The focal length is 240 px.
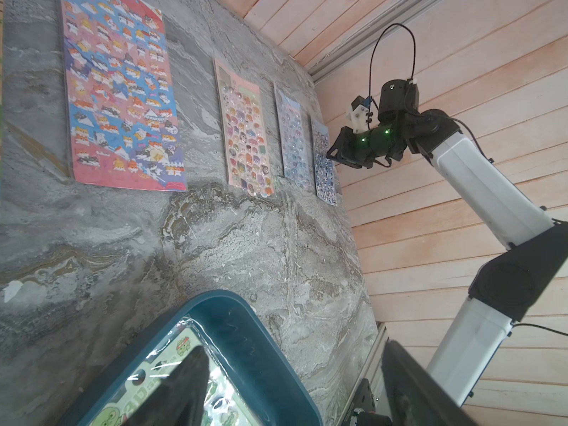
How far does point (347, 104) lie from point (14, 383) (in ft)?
2.42

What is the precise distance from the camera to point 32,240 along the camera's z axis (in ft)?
0.58

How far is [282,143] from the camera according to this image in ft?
1.50

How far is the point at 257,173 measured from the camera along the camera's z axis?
0.38 metres

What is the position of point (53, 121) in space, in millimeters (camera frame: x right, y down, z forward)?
(-184, -68, 202)

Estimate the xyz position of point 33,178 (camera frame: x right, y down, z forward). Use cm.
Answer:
(-18.2, -2.3, 18.5)

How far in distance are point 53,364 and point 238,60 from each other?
1.409ft

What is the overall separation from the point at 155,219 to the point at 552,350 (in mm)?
804

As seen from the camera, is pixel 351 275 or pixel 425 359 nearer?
pixel 351 275

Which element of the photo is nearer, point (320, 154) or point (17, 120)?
point (17, 120)

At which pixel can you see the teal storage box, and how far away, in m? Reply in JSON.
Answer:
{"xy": [256, 342], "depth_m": 0.237}

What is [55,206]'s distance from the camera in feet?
0.62

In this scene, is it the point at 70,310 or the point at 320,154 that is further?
the point at 320,154

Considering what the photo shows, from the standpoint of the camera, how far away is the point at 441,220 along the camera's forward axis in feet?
1.91

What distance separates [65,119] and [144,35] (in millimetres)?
140

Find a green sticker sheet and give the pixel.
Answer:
(184, 354)

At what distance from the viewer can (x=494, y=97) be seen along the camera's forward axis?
1.662ft

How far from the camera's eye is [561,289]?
471mm

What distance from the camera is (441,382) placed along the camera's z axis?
13.09 inches

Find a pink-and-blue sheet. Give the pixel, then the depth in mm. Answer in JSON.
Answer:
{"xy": [120, 103], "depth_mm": 246}
